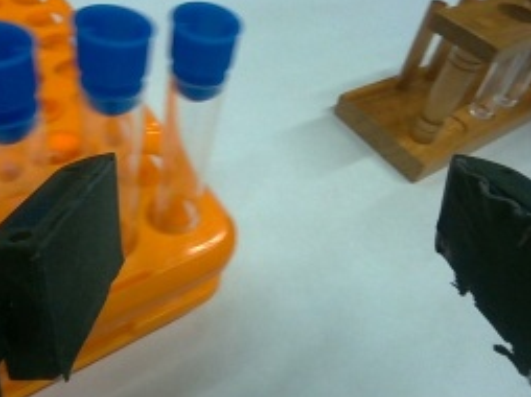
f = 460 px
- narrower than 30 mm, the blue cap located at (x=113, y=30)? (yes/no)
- yes
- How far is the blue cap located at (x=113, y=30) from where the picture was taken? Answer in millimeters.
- 93 mm
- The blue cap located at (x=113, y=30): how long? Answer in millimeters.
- 22 mm
